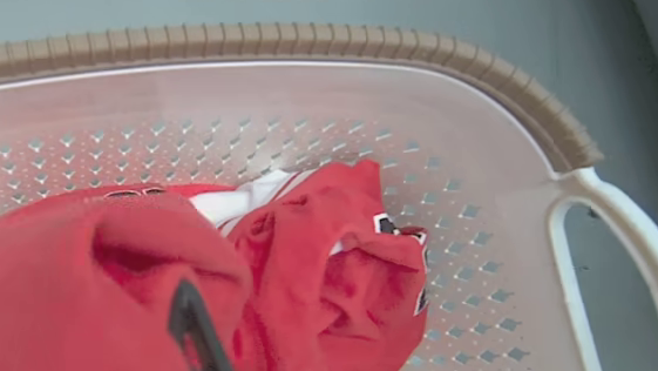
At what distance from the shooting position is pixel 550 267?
24.8 centimetres

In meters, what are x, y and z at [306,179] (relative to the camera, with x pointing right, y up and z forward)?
(-0.011, 0.003, 0.276)

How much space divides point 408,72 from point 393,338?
128mm

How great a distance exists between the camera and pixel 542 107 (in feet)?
0.780

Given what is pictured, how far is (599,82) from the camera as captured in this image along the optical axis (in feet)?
1.591

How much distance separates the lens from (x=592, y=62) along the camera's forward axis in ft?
1.606

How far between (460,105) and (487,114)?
1.0 cm

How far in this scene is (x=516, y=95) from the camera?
0.788 ft

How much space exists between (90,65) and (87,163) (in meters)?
0.059

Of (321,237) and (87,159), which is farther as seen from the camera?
(87,159)

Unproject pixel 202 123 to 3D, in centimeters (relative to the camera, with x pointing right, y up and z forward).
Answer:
(-5.2, 2.6, 23.8)

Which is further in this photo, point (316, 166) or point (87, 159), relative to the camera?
point (316, 166)

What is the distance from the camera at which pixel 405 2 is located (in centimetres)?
44.7

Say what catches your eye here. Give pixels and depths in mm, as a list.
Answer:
- oval cream perforated plastic basket (154, 47): 193 mm

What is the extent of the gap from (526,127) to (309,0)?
0.222 metres

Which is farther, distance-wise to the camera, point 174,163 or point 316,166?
point 316,166

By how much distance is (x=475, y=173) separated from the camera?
26.3cm

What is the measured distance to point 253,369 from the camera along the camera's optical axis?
202 mm
